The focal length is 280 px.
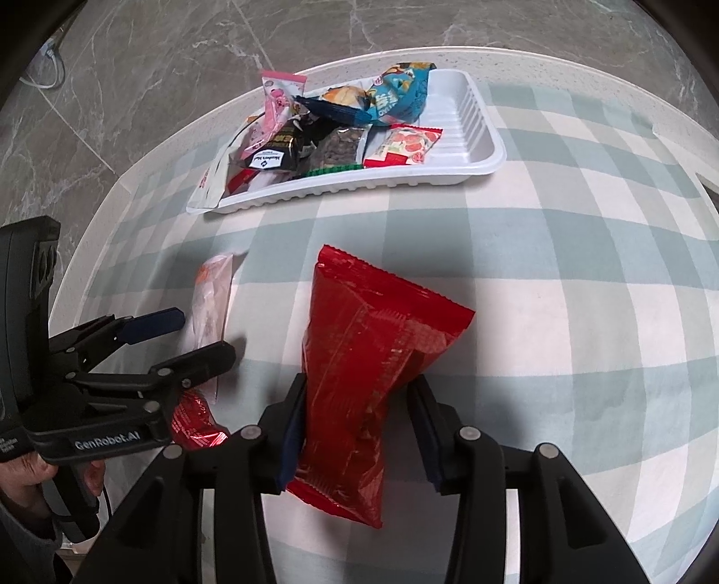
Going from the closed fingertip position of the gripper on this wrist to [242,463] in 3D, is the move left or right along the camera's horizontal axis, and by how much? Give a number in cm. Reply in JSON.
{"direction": "left", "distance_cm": 3.4}

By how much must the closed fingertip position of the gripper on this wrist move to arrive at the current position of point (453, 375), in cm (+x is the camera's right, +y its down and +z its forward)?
(4.5, -0.3, 0.2)

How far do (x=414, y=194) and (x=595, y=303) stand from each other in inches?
5.61

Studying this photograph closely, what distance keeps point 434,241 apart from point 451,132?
130mm

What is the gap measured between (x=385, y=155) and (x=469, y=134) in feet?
0.26

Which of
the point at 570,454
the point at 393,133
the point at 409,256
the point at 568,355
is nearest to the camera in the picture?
the point at 570,454

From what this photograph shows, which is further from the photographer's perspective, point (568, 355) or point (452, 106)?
point (452, 106)

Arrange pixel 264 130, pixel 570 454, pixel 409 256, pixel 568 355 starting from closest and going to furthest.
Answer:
1. pixel 570 454
2. pixel 568 355
3. pixel 409 256
4. pixel 264 130

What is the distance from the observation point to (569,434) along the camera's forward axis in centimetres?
9.9

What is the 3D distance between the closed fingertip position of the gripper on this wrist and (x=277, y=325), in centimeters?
7.5

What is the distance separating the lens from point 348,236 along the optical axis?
0.18 meters

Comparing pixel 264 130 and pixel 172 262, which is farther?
pixel 172 262

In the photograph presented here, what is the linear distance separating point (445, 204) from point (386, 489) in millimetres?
177

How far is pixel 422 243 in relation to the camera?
165 mm

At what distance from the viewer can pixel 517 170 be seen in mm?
168

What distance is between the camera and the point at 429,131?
19.5cm

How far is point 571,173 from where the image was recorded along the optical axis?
0.507 ft

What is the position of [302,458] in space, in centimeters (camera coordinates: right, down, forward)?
(-2.3, 5.8, 9.5)

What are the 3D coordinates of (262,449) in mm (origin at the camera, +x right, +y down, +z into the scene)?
(-30, 43, 73)

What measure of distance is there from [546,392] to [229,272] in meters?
0.22

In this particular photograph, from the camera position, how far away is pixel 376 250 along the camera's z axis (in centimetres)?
17.2

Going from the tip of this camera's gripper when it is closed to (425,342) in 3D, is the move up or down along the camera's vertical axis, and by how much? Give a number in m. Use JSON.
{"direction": "up", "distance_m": 0.024}

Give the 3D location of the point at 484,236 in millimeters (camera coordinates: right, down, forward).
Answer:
(77, -46, 155)

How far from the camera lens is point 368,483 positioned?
0.292 ft

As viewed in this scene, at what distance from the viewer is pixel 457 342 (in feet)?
0.45

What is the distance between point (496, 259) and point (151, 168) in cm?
61.6

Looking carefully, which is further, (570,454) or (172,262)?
(172,262)
